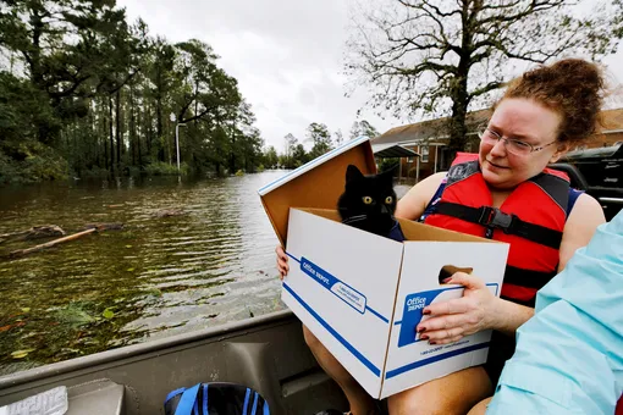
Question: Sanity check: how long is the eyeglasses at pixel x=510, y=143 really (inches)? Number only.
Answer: 6

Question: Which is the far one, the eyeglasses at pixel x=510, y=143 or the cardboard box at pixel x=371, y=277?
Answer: eyeglasses

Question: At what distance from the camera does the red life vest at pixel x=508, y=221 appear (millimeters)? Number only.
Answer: 658

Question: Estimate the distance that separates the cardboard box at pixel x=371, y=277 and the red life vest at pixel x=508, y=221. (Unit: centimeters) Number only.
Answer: 33

